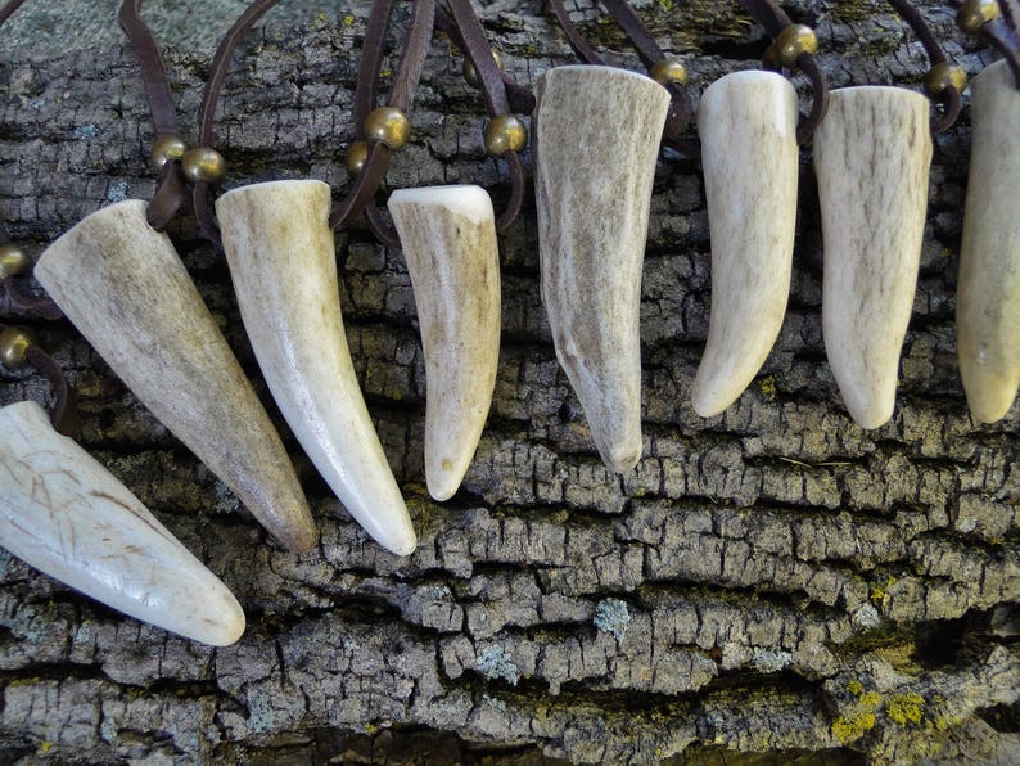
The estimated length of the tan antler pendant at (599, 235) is 6 cm.
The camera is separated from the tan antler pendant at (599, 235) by 18 cm.
